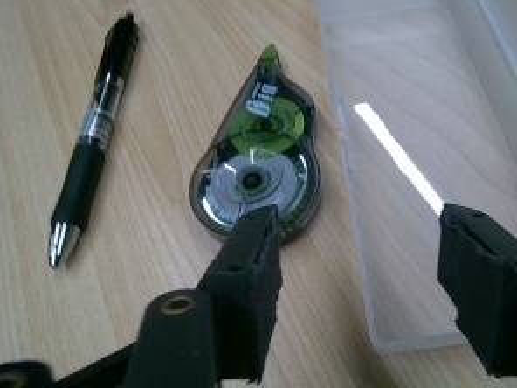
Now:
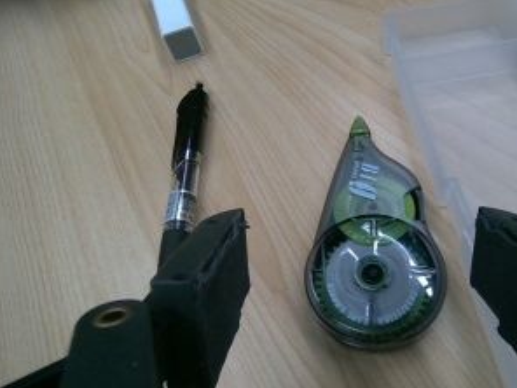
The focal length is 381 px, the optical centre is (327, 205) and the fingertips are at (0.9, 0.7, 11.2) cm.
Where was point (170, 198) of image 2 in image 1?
[85, 115]
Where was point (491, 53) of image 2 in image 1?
out of view
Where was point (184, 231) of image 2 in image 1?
[96, 147]
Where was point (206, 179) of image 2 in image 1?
[127, 104]
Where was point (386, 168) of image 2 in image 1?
[285, 89]
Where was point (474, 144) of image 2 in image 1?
[381, 72]
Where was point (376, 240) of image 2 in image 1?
[261, 152]
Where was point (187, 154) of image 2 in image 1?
[108, 77]
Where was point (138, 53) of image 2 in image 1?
out of view
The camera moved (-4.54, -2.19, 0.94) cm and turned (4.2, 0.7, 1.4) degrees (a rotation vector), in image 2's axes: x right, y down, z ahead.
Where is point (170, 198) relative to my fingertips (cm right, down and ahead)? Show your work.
In image 1: (85, 115)
Lens distortion: small
With the camera's turn undone = (85, 115) rotated by (-4.2, -0.7, -1.4) degrees = (80, 149)
Disparity in x = 80 − 170 = -90 px
Pixels from centre = 80 − 327 = -247 px
Depth = (focal length × move right − pixels from centre × move ahead) ÷ disparity = (381 × (-4.54) − (-247) × 0.94) ÷ (-90) = (-1729.74 − (-232.18)) ÷ (-90) = -1497.56 ÷ (-90) = 16.6 cm
Right of the camera = (x − centre x) × depth ÷ focal length = (170 − 327) × 16.6 ÷ 381 = -6.8 cm
Down from the camera = (y − centre y) × depth ÷ focal length = (198 − 205) × 16.6 ÷ 381 = -0.3 cm
Offset = (right, down, depth) − fingertips = (-6.8, -0.3, 16.6) − (0.9, 0.7, 11.2) = (-7.7, -1.0, 5.4) cm
Between the fingers? no
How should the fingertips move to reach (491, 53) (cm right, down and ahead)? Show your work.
In image 1: out of view, so can't triangulate
Depth ≈ 19.1 cm
Right of the camera = (x − centre x) × depth ÷ focal length = (491 − 327) × 19.1 ÷ 381 = 8.2 cm
Down from the camera = (y − centre y) × depth ÷ focal length = (53 − 205) × 19.1 ÷ 381 = -7.6 cm
Offset = (right, down, depth) − fingertips = (8.2, -7.6, 19.1) − (0.9, 0.7, 11.2) = (7.3, -8.3, 7.9) cm
Between the fingers? no
